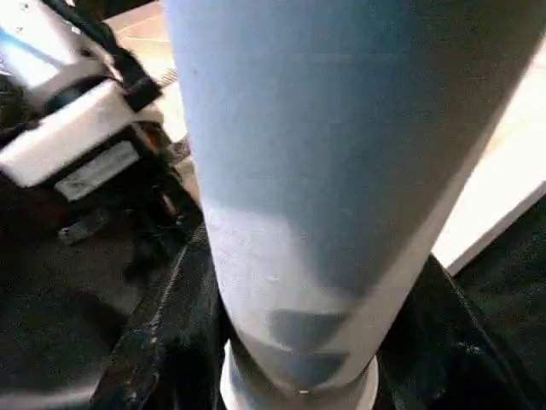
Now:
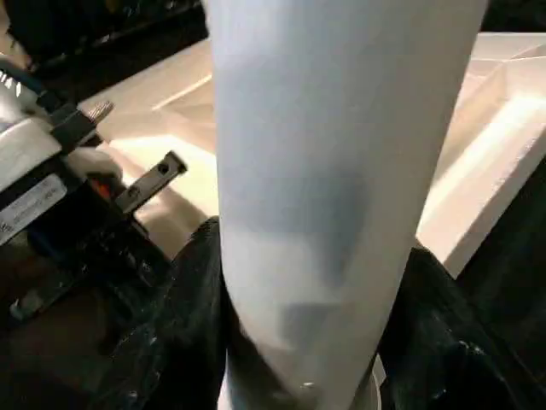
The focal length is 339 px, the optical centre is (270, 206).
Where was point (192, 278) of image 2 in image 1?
on the gripper
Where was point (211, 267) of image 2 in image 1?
on the gripper
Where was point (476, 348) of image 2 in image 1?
on the gripper
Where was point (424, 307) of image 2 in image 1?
on the gripper
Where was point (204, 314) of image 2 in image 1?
on the gripper
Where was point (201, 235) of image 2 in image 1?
on the gripper
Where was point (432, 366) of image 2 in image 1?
on the gripper
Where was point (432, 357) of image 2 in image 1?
on the gripper
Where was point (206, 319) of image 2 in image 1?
on the gripper
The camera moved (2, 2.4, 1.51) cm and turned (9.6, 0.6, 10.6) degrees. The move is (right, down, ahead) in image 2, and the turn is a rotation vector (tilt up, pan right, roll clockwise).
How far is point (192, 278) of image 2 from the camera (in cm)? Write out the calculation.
Match in image 1: it moves with the camera, so can't triangulate
Depth by eye ≈ 7.0 cm
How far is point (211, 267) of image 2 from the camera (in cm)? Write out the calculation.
Match in image 1: it moves with the camera, so can't triangulate
Depth by eye ≈ 7.3 cm
